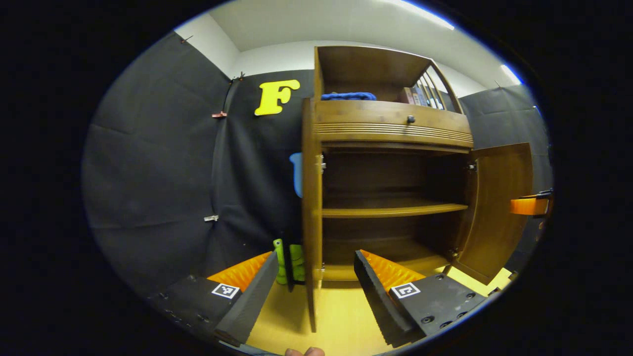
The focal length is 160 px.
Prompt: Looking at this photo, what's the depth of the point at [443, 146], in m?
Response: Roughly 0.373 metres.

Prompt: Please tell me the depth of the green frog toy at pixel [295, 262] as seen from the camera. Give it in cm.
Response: Roughly 55.1 centimetres.

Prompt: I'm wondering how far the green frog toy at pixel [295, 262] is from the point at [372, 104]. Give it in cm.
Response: Roughly 70.0 centimetres.

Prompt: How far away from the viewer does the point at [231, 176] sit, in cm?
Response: Roughly 88.5 centimetres.

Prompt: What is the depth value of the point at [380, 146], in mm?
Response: Roughly 417 millimetres.

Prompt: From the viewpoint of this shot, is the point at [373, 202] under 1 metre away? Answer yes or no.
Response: Yes.

